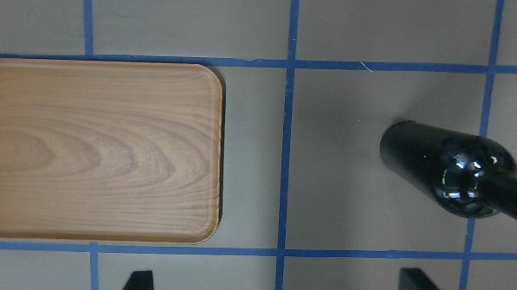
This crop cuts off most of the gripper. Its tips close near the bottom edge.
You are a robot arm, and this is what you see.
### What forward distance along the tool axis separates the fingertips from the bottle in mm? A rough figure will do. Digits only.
178

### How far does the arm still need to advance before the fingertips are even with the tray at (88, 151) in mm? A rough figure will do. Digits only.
339

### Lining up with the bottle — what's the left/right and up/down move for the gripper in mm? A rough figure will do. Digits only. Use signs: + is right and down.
+173, -8

